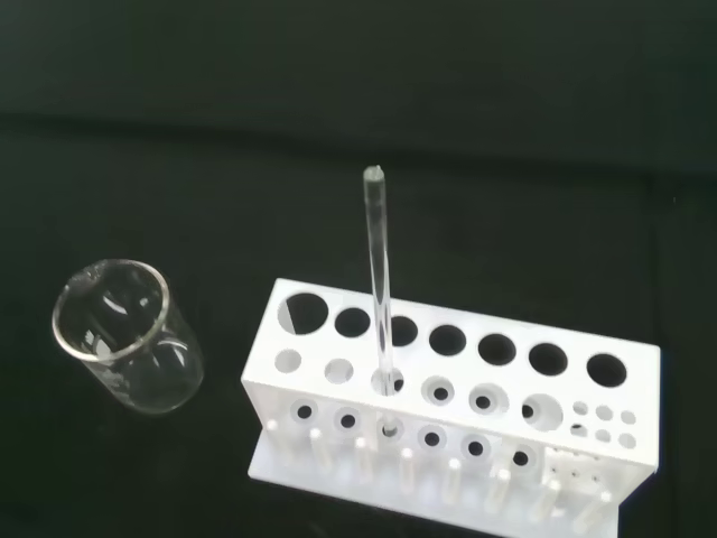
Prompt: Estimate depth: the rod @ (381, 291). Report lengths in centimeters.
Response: It's roughly 31.4 cm from the lens.

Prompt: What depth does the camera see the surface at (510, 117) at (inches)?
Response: That's 24.0 in.

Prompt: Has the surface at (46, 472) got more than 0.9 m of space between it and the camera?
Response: no

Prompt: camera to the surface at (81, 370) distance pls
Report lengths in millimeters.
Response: Roughly 491 mm from the viewpoint.

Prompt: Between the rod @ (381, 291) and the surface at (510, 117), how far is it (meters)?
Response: Roughly 0.352 m in a straight line.

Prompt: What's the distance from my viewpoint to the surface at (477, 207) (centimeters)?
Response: 55.6 cm.

